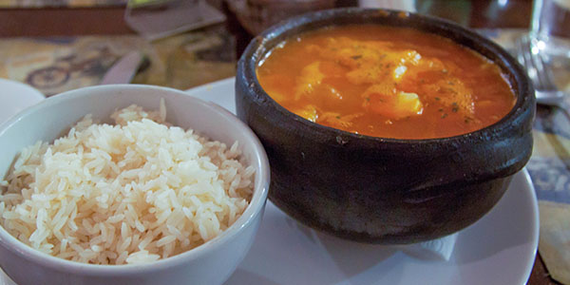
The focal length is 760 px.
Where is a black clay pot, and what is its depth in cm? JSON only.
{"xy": [384, 165], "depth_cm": 43.6}
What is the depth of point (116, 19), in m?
0.815
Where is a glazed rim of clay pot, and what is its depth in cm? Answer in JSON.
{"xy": [404, 22], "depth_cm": 57.9}
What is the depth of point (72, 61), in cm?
71.0
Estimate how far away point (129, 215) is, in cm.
43.1
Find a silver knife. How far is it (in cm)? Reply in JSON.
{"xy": [123, 69], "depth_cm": 65.9}
